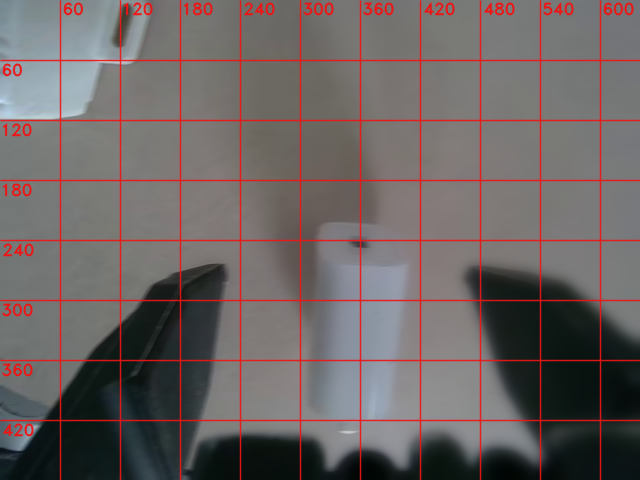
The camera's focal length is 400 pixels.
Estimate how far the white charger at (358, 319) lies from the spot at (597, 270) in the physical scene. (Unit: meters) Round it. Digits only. 0.09
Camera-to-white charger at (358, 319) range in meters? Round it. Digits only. 0.11
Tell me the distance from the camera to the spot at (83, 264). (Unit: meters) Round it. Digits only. 0.15
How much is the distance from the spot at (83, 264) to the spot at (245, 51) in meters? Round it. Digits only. 0.10
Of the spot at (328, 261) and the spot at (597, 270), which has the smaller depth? spot at (328, 261)
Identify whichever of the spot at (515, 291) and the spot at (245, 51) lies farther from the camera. spot at (245, 51)
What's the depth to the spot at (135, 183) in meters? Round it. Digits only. 0.13
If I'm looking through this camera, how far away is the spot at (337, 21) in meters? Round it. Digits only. 0.11
